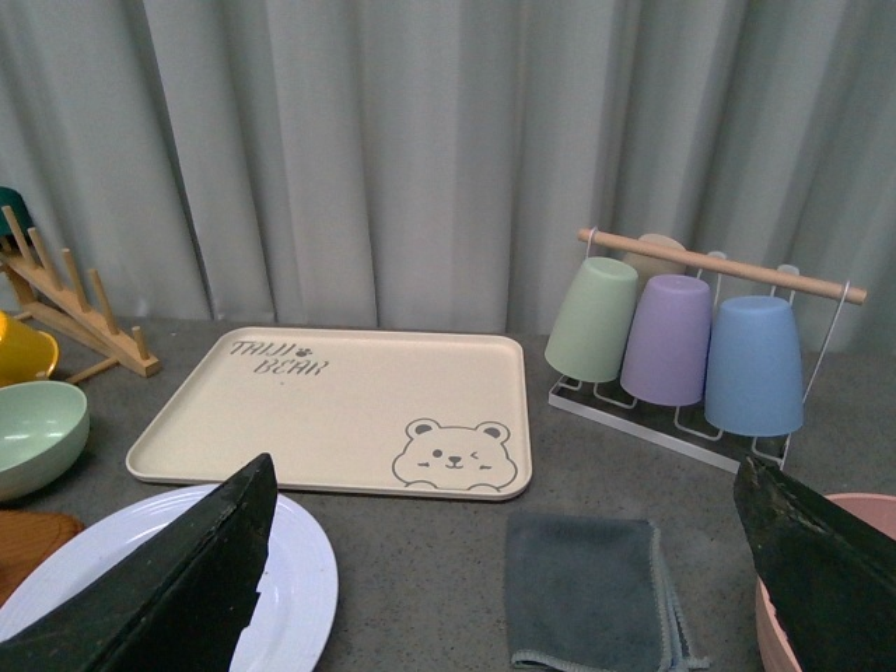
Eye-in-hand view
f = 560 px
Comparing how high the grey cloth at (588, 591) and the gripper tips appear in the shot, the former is lower.
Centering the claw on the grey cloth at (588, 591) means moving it 9.2 centimetres right and 28.6 centimetres down.
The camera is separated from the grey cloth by 40.0 centimetres.
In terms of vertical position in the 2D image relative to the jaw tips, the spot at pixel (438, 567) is further down.
